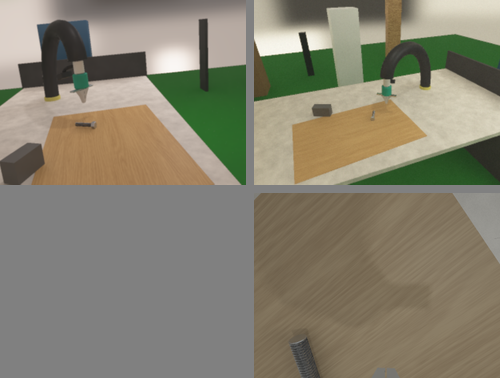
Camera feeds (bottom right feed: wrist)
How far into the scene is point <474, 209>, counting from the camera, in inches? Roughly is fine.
Close to 6 in.
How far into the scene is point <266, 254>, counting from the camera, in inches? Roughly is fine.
Close to 7 in.
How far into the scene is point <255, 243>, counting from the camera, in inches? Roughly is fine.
Close to 7 in.
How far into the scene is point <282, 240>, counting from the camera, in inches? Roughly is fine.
Close to 7 in.
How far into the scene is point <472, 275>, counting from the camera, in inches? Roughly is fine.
Close to 7 in.
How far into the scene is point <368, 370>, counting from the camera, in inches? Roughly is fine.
Close to 8 in.
